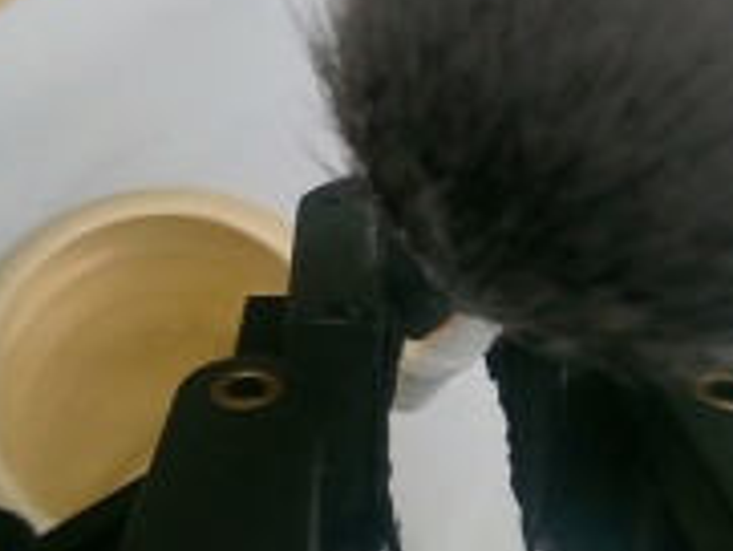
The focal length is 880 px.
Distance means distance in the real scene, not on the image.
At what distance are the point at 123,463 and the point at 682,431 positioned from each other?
234 mm

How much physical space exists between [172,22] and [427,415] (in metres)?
0.186

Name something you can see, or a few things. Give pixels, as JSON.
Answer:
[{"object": "fluffy grey brush", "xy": [601, 107]}]

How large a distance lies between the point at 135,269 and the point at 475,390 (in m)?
0.132

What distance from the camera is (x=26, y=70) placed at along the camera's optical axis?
332 millimetres

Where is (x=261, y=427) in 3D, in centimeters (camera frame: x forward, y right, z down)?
(7.0, -0.8, 1.2)

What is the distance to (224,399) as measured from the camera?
0.245 ft

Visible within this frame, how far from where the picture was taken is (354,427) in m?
0.082

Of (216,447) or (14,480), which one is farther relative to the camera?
(14,480)

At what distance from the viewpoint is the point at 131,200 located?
0.710 feet

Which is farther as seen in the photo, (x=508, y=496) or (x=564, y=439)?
(x=508, y=496)

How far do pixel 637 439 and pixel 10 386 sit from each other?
182 mm

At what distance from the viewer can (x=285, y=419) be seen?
0.234 ft

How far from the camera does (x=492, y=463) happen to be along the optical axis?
0.308 meters

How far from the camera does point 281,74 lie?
35.0 centimetres

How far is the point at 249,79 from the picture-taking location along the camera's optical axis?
1.138 ft

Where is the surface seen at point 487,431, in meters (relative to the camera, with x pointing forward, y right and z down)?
(0.312, 0.042, 0.053)
